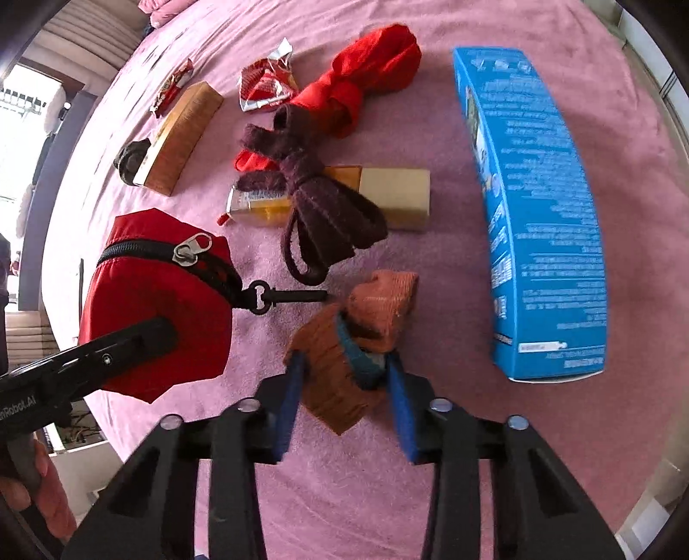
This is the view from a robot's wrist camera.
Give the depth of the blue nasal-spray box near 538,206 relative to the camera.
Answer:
7.7 cm
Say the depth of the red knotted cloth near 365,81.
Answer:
13.4 cm
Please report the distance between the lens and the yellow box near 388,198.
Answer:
11.9 cm
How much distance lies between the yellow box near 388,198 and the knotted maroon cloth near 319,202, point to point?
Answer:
3.3 cm
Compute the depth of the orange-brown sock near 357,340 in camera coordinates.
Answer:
10.7 cm
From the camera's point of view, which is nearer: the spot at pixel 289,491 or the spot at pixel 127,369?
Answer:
the spot at pixel 127,369
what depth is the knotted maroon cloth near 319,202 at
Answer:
11.2 cm
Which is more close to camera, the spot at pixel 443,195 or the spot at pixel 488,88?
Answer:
the spot at pixel 488,88
